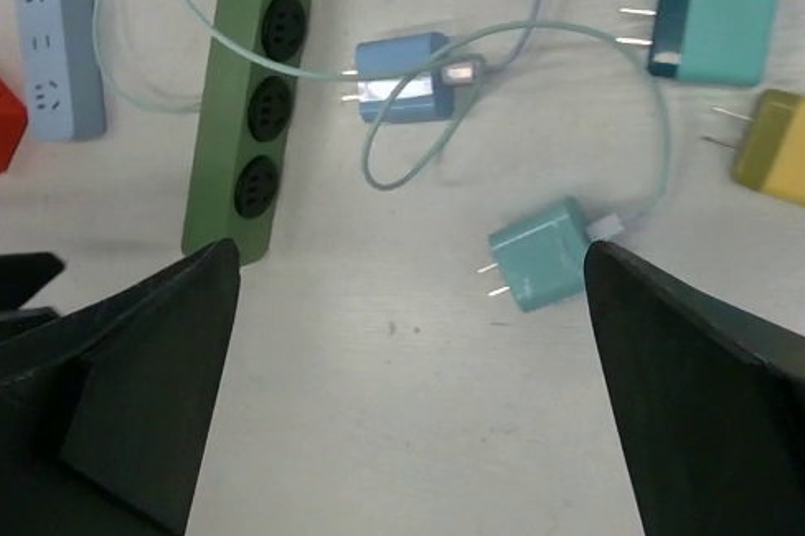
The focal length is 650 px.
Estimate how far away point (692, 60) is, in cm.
26.5
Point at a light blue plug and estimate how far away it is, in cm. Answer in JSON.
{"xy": [541, 249], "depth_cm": 29.6}
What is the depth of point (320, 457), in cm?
39.4
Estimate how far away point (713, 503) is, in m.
0.09
